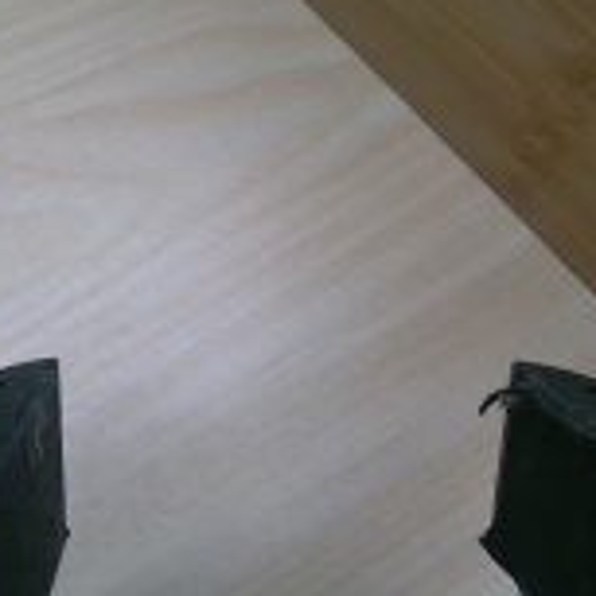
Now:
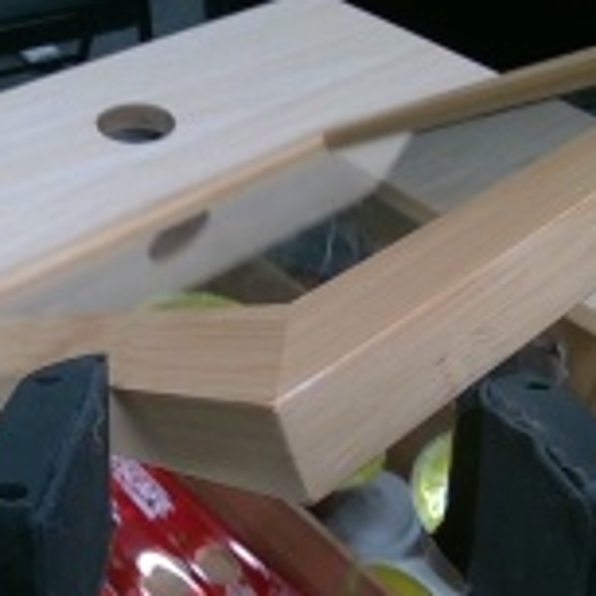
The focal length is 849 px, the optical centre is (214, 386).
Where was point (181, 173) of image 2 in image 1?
out of view
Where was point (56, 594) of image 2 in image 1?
on the gripper
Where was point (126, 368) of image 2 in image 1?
moved
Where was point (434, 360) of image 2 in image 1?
moved
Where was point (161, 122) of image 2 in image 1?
out of view
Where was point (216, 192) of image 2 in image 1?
out of view
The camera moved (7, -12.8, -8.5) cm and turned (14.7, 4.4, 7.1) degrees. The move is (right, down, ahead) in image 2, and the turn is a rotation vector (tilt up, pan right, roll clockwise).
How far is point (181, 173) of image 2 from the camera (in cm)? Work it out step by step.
In image 1: out of view, so can't triangulate
Estimated depth ≈ 49.6 cm
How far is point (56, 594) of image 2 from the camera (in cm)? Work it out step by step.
In image 1: it moves with the camera, so can't triangulate
Estimated depth ≈ 7.5 cm
